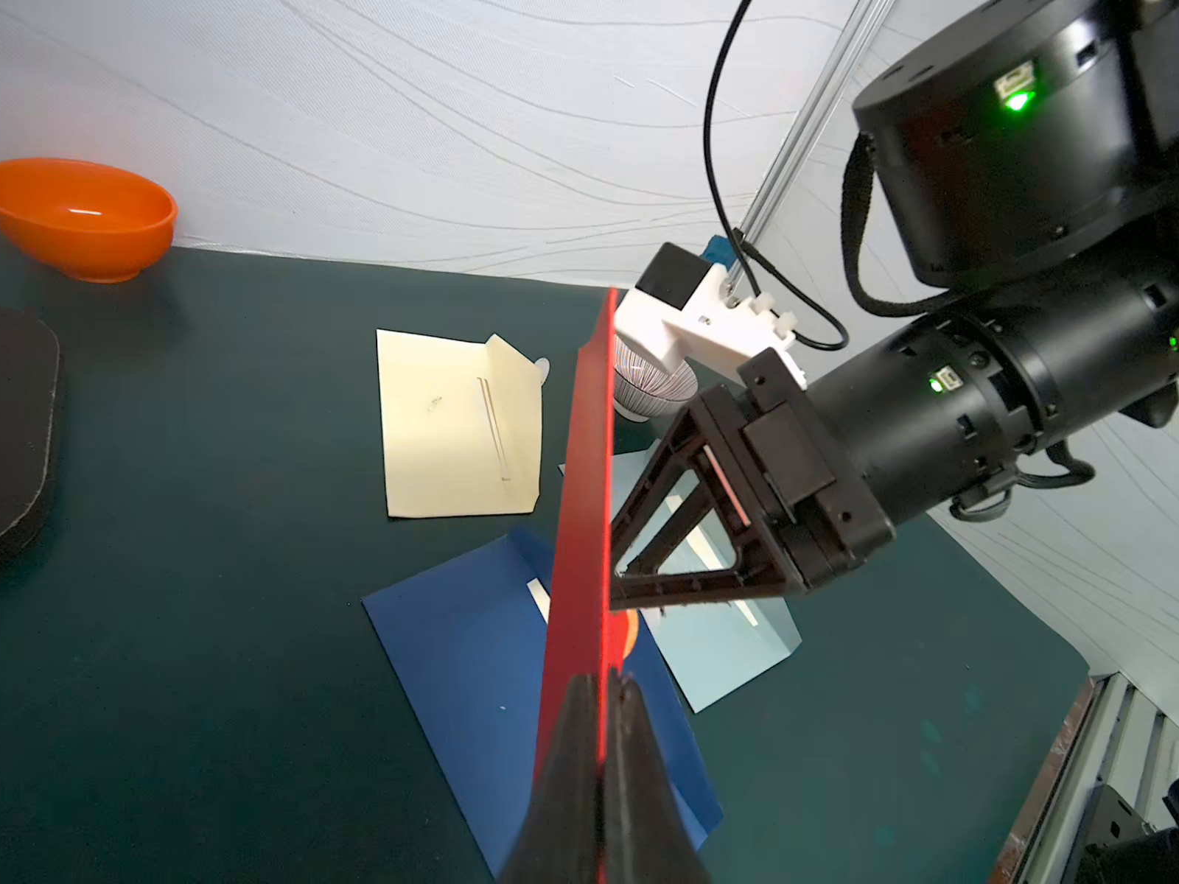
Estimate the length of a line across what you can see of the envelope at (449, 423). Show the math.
Actual span ≈ 13.1 cm
Edges: (382, 423), (541, 423)
Apparent span = 541 - 382 = 159 px
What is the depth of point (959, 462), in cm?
14.8
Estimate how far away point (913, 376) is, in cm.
15.8
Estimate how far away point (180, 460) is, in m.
0.32
